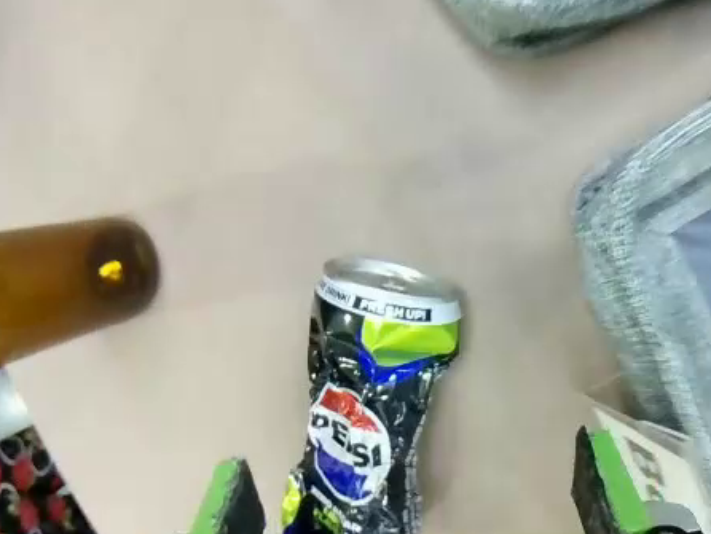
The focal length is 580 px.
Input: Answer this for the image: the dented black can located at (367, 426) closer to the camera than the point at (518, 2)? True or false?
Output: false
